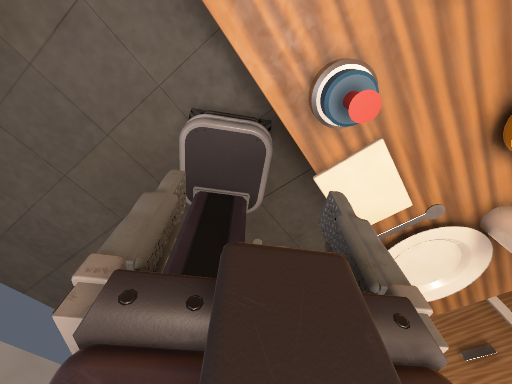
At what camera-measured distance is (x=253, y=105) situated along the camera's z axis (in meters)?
1.121

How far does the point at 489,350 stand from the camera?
1.133m

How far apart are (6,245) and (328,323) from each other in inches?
93.49

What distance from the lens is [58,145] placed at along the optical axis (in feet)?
4.016

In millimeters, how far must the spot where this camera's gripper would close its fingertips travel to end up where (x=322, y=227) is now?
50

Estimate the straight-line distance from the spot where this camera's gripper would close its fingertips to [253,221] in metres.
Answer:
1.354

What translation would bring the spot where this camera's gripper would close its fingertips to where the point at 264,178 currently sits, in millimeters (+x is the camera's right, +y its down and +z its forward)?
(39, -66, 899)

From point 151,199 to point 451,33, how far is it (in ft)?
1.529

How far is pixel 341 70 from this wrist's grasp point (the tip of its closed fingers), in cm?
27.5

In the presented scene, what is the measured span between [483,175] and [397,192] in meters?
0.171

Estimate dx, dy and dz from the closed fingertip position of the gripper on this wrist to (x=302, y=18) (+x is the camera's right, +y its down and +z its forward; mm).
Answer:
(66, -250, 167)

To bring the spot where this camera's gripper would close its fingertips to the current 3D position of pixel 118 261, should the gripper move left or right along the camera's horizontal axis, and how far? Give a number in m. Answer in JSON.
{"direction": "left", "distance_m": 0.048}

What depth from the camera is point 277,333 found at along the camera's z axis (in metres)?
0.039

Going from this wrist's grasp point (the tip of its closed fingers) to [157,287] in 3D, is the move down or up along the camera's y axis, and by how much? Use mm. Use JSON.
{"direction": "down", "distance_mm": 23}

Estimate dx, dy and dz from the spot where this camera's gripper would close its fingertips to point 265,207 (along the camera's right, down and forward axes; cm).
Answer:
(5.9, 9.3, 128.2)

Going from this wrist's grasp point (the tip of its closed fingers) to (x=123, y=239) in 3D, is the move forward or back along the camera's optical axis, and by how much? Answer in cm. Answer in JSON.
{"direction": "back", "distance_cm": 6.8}

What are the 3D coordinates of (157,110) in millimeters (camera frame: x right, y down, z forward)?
(-485, -401, 1132)

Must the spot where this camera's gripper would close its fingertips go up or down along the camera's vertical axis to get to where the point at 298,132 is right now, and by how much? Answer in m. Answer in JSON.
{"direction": "up", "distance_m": 0.111}

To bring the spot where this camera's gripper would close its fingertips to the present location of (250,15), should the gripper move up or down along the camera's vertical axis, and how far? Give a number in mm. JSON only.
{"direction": "up", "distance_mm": 252}

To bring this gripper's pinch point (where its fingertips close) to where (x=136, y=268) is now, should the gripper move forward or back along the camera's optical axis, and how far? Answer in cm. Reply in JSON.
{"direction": "back", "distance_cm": 7.3}
